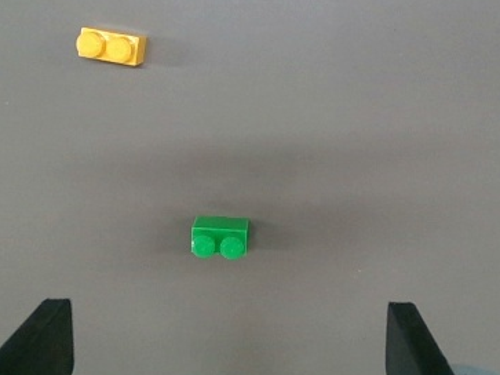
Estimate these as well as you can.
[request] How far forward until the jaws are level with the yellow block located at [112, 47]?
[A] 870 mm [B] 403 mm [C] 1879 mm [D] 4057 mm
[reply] B
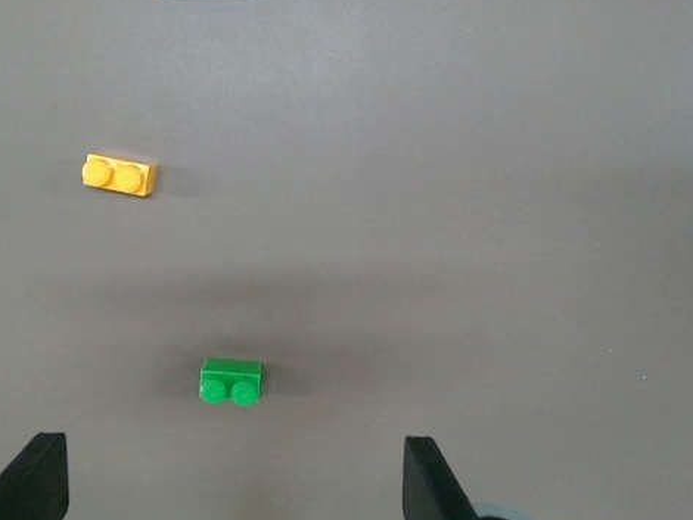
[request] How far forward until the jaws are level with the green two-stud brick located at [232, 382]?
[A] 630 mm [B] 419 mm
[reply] B
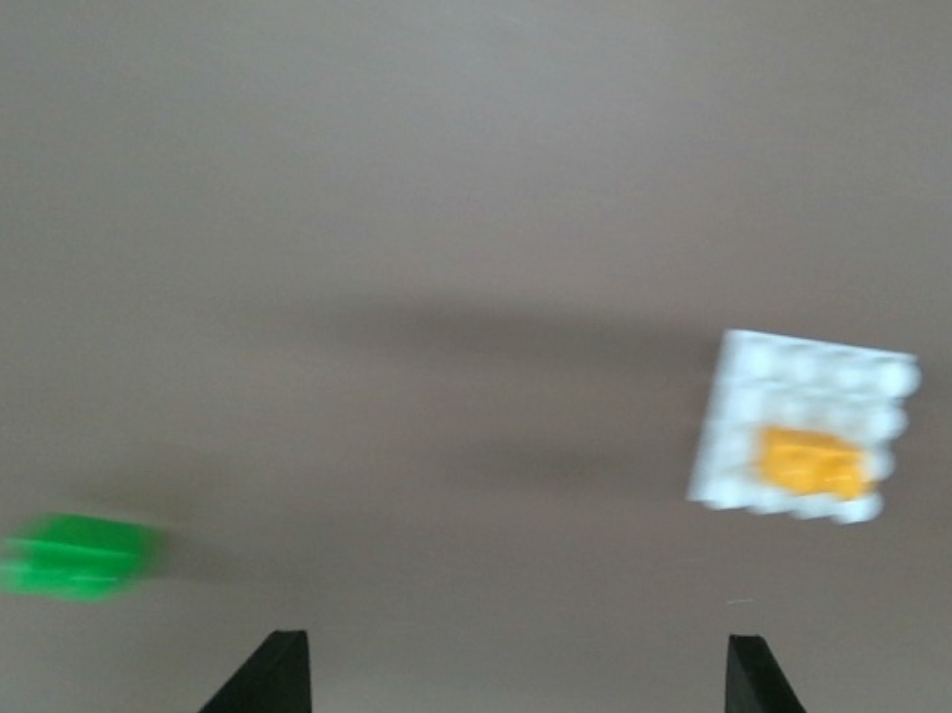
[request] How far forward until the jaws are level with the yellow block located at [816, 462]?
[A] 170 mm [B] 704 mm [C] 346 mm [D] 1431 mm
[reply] C
